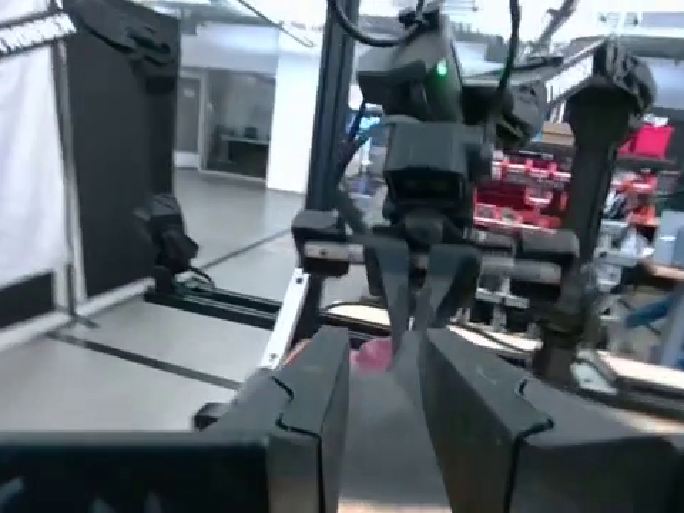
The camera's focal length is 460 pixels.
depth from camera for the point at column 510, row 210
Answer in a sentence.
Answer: The z-distance from the camera to the point at column 510, row 210 is 2256 millimetres.
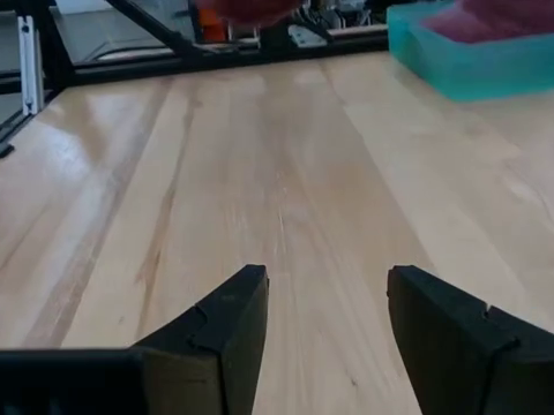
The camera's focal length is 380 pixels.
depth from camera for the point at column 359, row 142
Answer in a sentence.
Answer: The z-distance from the camera to the point at column 359, row 142 is 391 millimetres.
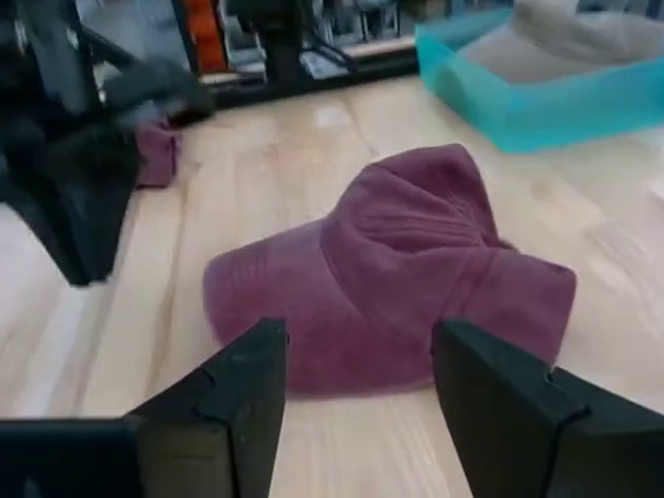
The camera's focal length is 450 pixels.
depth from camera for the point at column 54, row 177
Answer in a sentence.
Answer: The z-distance from the camera to the point at column 54, row 177 is 217 millimetres.
